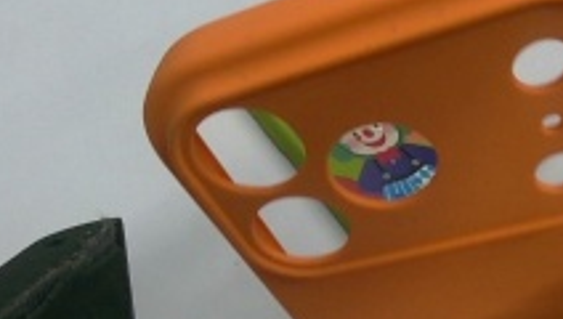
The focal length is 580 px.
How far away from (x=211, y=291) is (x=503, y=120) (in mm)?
162

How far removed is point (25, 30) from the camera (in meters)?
0.305

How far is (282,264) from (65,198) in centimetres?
16.1

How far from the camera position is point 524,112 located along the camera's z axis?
79 millimetres

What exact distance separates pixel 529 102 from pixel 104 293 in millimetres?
65

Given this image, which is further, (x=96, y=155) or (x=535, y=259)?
(x=96, y=155)

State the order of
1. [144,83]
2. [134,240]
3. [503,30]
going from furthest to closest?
[144,83]
[134,240]
[503,30]

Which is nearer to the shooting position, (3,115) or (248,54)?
(248,54)

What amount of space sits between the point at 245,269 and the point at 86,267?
0.501 ft

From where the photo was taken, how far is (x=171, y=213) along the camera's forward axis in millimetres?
242

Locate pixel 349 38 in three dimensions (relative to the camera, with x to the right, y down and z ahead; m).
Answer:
(0.009, -0.016, 0.077)

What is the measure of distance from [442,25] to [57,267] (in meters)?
0.058

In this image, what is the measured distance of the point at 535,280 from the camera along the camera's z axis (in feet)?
0.332

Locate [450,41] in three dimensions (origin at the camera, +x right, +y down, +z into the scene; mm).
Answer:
(22, -15, 74)

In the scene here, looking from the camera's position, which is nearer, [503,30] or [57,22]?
[503,30]

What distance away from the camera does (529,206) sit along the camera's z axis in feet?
0.293

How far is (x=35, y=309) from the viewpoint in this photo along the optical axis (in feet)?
0.226

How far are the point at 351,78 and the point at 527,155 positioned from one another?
0.097 ft

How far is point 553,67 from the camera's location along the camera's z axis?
13.23 inches

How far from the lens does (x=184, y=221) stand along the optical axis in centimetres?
24.0

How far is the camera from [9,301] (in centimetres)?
6.7

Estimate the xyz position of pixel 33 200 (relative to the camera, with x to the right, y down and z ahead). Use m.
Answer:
(-0.096, 0.017, 0.240)

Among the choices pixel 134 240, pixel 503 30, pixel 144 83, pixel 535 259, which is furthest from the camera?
pixel 144 83
